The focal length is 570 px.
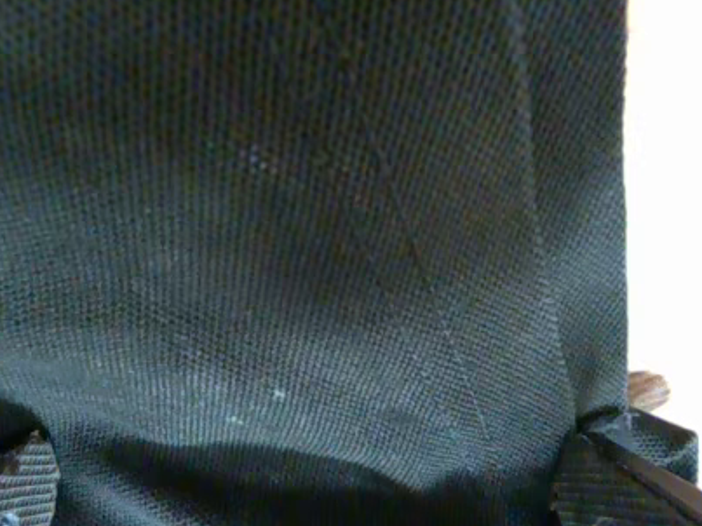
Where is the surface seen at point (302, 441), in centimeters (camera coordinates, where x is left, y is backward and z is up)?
(0.9, -9.7, -3.0)

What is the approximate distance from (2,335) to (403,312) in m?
0.06

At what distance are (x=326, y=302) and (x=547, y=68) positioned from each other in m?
0.04

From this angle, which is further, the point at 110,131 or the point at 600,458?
the point at 600,458

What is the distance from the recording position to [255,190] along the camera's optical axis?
0.235 ft

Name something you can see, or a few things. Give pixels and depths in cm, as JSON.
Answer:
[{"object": "black T-shirt", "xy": [274, 204], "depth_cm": 7.3}]

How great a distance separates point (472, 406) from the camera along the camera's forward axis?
0.09m

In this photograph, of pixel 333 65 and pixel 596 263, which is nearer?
pixel 333 65

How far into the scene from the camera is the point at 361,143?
0.231 feet

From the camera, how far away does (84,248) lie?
0.07m

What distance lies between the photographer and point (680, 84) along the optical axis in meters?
0.07

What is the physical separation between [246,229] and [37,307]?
0.03 meters

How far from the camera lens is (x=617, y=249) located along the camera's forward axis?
87 millimetres

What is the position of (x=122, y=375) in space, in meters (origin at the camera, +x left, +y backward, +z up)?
(0.034, -0.083, -0.017)

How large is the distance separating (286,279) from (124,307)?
0.02m

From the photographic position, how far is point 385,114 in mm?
69

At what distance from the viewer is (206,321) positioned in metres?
0.08

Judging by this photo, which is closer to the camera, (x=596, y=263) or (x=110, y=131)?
(x=110, y=131)
